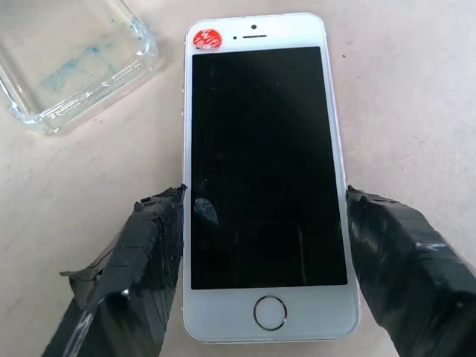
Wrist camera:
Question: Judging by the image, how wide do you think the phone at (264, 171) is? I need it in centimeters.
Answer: Approx. 5.5 cm

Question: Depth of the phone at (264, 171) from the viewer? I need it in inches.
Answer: Approx. 4.0 in

